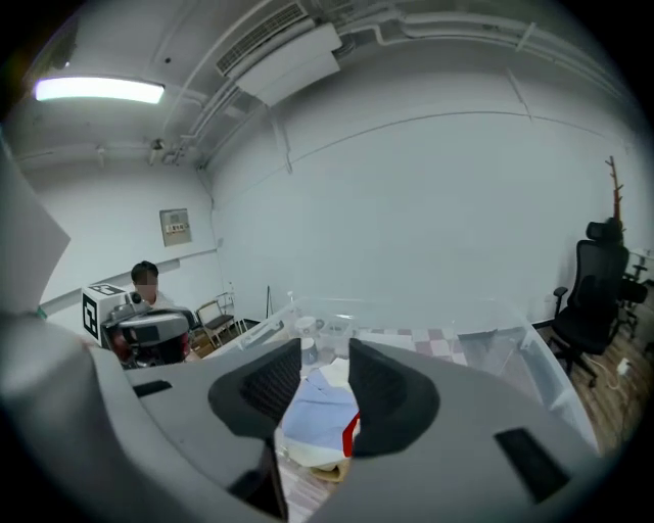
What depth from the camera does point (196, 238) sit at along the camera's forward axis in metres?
2.067

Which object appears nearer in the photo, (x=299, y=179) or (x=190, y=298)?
(x=299, y=179)

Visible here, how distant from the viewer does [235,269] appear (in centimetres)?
235.2

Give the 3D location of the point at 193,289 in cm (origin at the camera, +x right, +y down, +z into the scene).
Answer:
(-211.4, 39.3, 200.2)

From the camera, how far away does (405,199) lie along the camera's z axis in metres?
1.167

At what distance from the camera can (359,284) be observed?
153.4 centimetres

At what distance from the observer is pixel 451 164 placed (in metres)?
0.922

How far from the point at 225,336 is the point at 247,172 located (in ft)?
8.386

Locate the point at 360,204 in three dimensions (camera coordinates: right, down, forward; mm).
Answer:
(308, -548, 1336)

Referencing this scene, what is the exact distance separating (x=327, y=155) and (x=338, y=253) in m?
0.991

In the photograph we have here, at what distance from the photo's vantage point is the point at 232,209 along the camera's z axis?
2.069 m

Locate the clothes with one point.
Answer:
(315, 409)

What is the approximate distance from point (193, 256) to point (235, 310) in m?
1.226

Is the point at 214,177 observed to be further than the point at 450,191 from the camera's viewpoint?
Yes

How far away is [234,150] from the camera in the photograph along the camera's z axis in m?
1.780

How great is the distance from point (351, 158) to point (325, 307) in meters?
1.374

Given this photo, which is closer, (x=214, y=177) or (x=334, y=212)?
(x=334, y=212)

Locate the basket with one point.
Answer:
(536, 352)

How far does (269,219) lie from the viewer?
5.936ft
